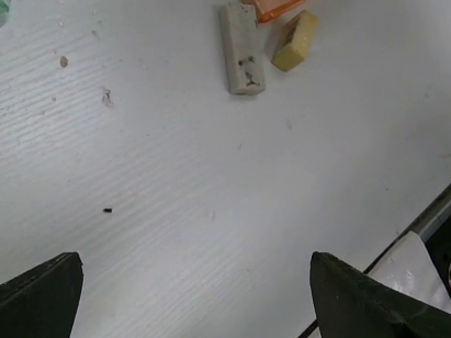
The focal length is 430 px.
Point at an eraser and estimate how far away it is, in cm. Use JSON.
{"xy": [239, 30], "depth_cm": 25.9}
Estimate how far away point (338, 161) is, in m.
0.302
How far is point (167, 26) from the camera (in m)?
0.249
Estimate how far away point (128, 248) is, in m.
0.227
